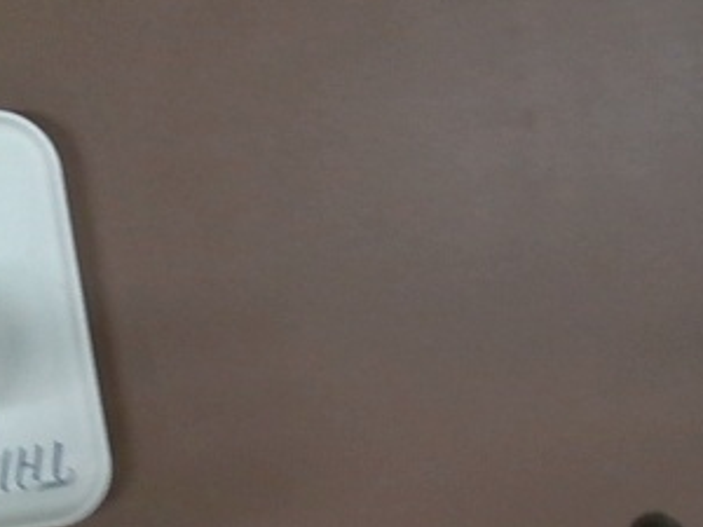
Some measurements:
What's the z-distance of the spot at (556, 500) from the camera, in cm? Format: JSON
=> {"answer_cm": 50.5}
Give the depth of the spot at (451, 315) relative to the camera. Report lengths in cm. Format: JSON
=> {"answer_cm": 49.7}
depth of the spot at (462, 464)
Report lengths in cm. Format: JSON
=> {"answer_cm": 50.0}
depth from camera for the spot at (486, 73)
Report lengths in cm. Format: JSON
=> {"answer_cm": 49.2}
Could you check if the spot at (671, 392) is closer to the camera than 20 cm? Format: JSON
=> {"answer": false}
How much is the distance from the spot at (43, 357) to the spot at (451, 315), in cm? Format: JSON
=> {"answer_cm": 22.0}
